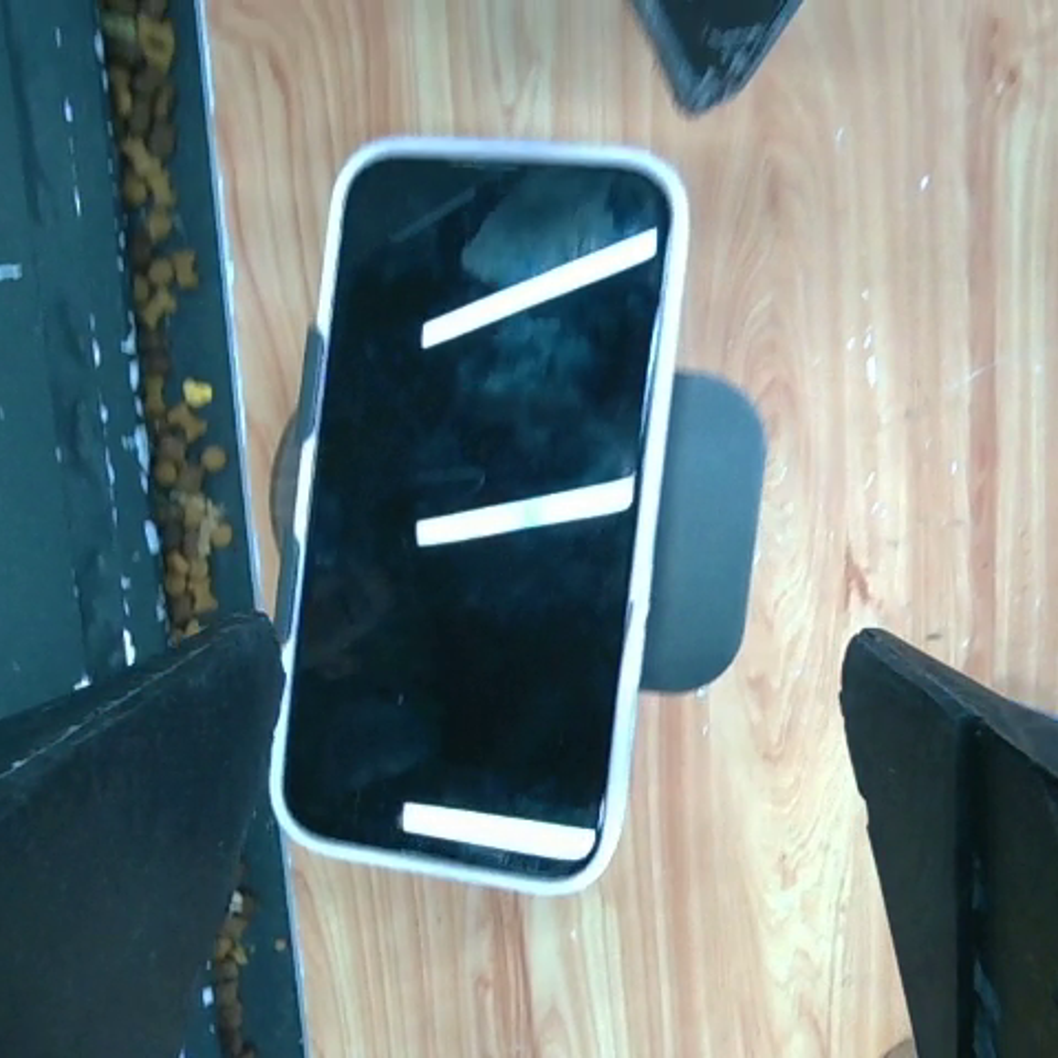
For grasp planning: is the width of the phone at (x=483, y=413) more than 5.5 centimetres?
Options: Yes | No
Answer: Yes
Relative to the white case at (x=523, y=153), how far left/right, up/down and forward/back is the phone at (x=483, y=413), using the camera's directions?
Options: left: 0.8 centimetres, down: 5.3 centimetres, forward: 0.1 centimetres | left: 0.8 centimetres, up: 5.3 centimetres, forward: 0.1 centimetres
Answer: left: 0.8 centimetres, down: 5.3 centimetres, forward: 0.1 centimetres
